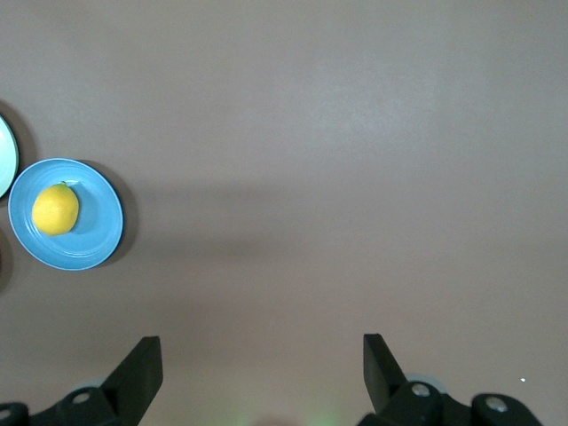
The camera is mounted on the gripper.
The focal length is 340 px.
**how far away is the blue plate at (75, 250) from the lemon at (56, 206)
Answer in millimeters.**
99 mm

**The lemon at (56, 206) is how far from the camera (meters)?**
0.548 m

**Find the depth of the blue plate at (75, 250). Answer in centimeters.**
60.8 cm

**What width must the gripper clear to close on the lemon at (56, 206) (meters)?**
0.078 m

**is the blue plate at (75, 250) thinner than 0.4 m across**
yes

